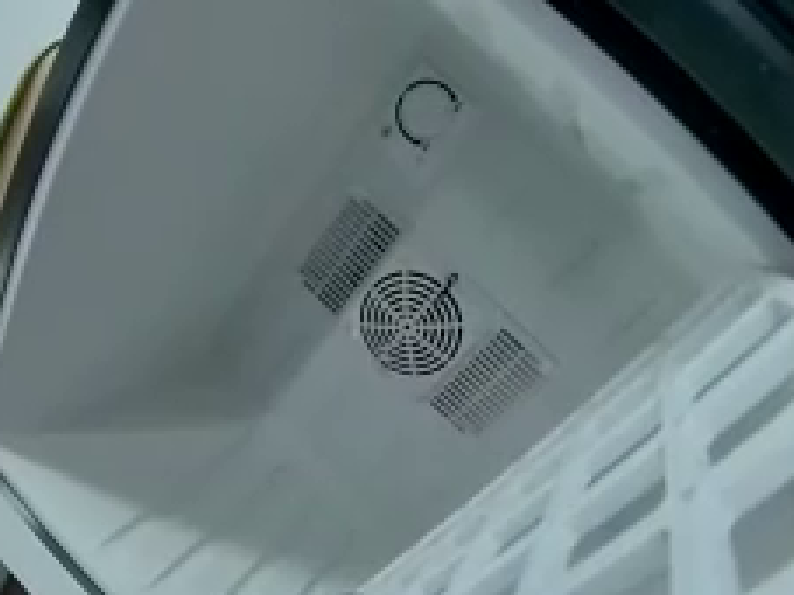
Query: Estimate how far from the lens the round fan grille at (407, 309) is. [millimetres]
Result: 380 mm
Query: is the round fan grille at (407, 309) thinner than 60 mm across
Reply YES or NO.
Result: NO
